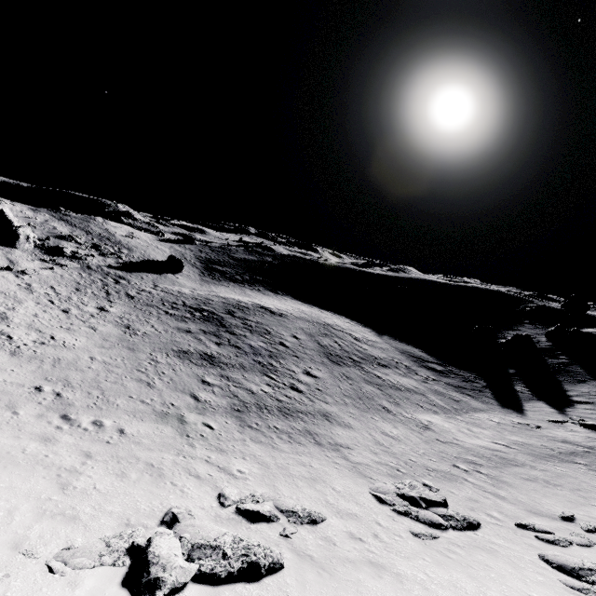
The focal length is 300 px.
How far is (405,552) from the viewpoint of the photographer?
8641 mm

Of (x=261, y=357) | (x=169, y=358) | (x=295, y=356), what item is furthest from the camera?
(x=295, y=356)

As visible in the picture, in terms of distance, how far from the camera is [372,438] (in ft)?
57.0

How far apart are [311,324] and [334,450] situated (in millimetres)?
22920

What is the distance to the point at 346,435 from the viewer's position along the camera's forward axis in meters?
17.0

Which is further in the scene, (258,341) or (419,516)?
(258,341)

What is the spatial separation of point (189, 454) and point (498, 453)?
1686 centimetres

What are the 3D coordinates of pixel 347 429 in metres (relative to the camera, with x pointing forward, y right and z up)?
(17.62, 2.95, -7.79)

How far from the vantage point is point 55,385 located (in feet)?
47.5

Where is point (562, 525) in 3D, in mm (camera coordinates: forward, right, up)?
(11062, 9835, -8452)

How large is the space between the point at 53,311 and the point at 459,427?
3146cm

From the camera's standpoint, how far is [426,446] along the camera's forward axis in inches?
687

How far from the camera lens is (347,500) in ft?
36.0

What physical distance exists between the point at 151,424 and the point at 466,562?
12624 millimetres

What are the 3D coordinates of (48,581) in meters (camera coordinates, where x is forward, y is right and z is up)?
(5.38, -4.49, -5.11)

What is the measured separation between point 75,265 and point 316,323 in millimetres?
30283

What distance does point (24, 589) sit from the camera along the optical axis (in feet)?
16.7

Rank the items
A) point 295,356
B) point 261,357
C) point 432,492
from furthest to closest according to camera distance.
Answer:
1. point 295,356
2. point 261,357
3. point 432,492

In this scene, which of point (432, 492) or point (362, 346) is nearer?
point (432, 492)

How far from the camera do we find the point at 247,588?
638 centimetres

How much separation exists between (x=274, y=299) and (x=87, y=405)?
3701 cm

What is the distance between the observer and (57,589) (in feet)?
17.2
